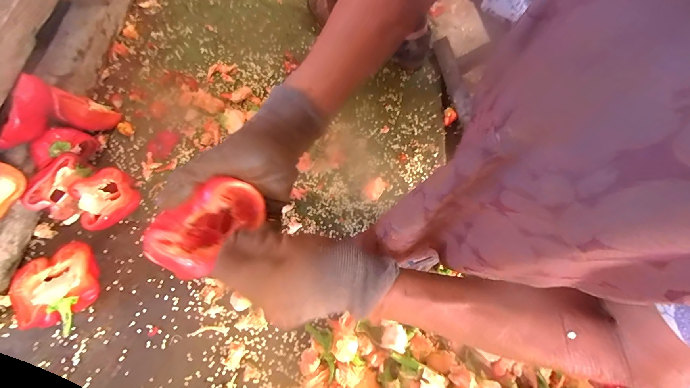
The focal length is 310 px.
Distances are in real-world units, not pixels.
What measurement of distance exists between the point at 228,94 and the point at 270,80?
77 mm

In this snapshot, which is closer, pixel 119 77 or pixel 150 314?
pixel 150 314

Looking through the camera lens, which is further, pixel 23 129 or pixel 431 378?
pixel 23 129

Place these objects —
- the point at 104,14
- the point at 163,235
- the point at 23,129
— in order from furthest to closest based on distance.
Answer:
the point at 104,14, the point at 23,129, the point at 163,235

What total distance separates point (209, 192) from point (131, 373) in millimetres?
314

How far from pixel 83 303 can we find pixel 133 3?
564 millimetres

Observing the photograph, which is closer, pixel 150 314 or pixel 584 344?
pixel 584 344

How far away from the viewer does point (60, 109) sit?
0.45 m

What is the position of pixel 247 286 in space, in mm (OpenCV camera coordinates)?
(-70, 66, 225)

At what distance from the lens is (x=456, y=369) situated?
38.6 cm

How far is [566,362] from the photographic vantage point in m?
0.22

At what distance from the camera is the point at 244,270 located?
0.747ft

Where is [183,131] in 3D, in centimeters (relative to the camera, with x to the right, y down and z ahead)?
(-26.5, -10.4, 51.0)

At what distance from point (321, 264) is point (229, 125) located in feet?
1.17

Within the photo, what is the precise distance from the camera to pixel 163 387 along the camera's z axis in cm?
40.1

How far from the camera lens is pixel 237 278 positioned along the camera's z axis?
0.738 ft

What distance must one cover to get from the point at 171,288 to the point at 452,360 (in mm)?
390

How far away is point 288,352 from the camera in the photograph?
422mm

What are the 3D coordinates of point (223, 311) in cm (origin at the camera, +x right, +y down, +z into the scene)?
(-16.8, 16.2, 43.4)

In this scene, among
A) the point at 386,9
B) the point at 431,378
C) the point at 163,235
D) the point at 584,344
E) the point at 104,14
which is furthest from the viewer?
the point at 104,14

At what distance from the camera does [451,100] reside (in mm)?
563

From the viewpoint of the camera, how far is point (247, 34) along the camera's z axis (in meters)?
0.59

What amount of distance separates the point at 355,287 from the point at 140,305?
0.36m
